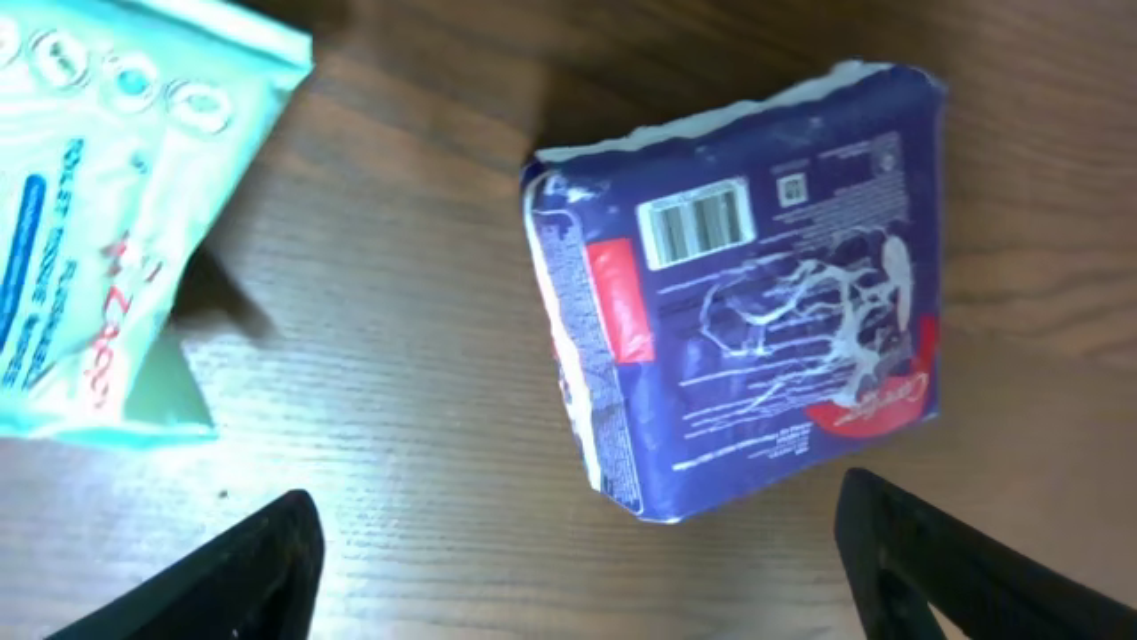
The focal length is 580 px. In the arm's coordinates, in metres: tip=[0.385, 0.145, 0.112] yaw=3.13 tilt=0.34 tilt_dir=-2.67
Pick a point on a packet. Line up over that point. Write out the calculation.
Packet: pixel (148, 82)
Going straight down, the gripper lands at: (465, 328)
Error right in the picture ≈ -0.074 m
Error up in the picture ≈ 0.075 m
Picture right, in the arm's axes = (cos(yaw), sin(yaw)) = (cos(3.13), sin(3.13)) = (-1.000, 0.012)
Picture up, in the arm's axes = (-sin(yaw), cos(yaw)) = (-0.012, -1.000)
Move = error right × picture right + error up × picture up = -0.074 × (-1.000, 0.012) + 0.075 × (-0.012, -1.000) = (0.073, -0.076) m
Target = tip + move = (0.385, 0.145) + (0.073, -0.076) = (0.458, 0.069) m
Length of the move = √(0.073² + (-0.076)²) = 0.105 m
Already lined up (within 0.02 m)? 0.105 ≥ 0.02, so no
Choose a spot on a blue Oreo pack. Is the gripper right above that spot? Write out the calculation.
Blue Oreo pack: pixel (803, 336)
Going straight down, the gripper lands at: (465, 328)
Error right in the picture ≈ 0.098 m
Error up in the picture ≈ 0.005 m
Picture right, in the arm's axes = (cos(yaw), sin(yaw)) = (cos(3.13), sin(3.13)) = (-1.000, 0.012)
Picture up, in the arm's axes = (-sin(yaw), cos(yaw)) = (-0.012, -1.000)
Move = error right × picture right + error up × picture up = 0.098 × (-1.000, 0.012) + 0.005 × (-0.012, -1.000) = (-0.098, -0.004) m
Target = tip + move = (0.385, 0.145) + (-0.098, -0.004) = (0.287, 0.141) m
Length of the move = √((-0.098)² + (-0.004)²) = 0.098 m
Lined up (within 0.02 m)? 0.098 ≥ 0.02, so no
